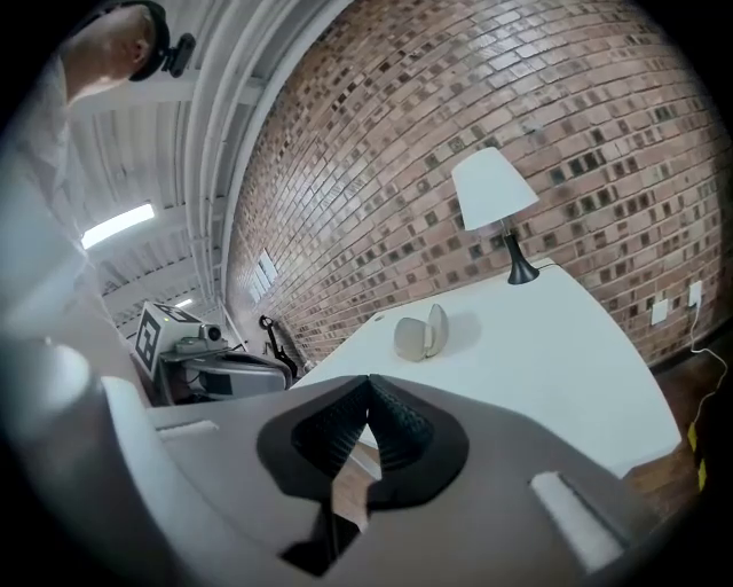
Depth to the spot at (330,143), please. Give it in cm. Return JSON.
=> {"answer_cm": 69.1}
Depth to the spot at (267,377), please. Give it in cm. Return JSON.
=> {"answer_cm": 12.6}
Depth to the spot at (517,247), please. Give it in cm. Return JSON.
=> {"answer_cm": 38.3}
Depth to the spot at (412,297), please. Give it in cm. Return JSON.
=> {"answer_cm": 77.2}
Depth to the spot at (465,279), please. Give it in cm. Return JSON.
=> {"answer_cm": 60.3}
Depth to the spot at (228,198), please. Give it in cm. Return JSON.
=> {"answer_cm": 172.9}
